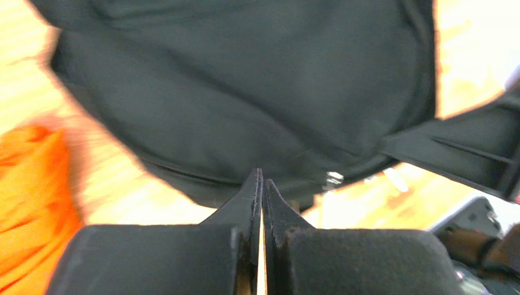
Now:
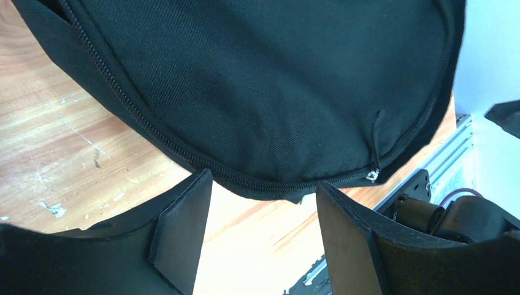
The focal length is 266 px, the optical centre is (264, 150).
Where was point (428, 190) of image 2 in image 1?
[493, 221]
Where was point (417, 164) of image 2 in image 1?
[470, 193]
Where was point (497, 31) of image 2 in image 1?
out of view
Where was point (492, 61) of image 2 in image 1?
out of view
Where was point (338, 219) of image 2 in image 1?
on the gripper
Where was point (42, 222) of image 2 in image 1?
hidden
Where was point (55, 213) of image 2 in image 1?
hidden
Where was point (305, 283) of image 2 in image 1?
out of view
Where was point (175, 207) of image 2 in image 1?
on the gripper
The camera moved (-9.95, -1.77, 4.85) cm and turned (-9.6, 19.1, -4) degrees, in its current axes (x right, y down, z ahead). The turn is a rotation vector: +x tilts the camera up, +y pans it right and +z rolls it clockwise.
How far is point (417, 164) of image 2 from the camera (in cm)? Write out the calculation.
Match in image 1: (470, 193)
Lens distortion: small
With the camera's turn undone = (470, 193) rotated by (9.6, -19.1, 4) degrees = (351, 153)
Parallax in x = 351 - 417 = -66 px
Pixels from centre = 351 - 264 = 87 px
Depth = (focal length · move right - pixels from centre · move ahead) / parallax = (266 · (-9.95) - 87 · 4.85) / (-66) = (-2646.7 - 421.95) / (-66) = -3068.65 / (-66) = 46.5 cm
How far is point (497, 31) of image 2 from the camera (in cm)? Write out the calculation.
Match in image 1: out of view, so can't triangulate
Depth by eye ≈ 47.2 cm
